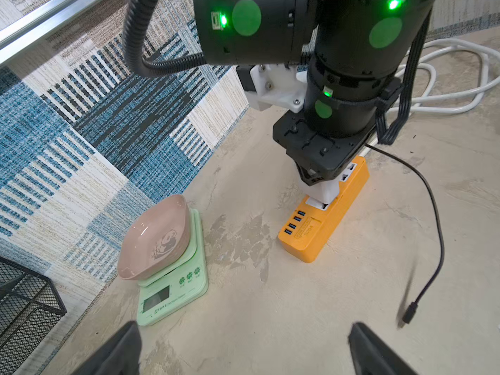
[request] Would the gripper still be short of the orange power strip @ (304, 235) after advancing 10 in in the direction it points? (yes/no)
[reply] no
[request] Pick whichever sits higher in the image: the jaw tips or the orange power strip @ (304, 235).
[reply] the orange power strip @ (304, 235)
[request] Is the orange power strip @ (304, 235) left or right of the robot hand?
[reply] right
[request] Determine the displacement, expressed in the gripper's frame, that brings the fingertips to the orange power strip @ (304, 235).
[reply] right 2.9 in, down 3.4 in, forward 7.4 in
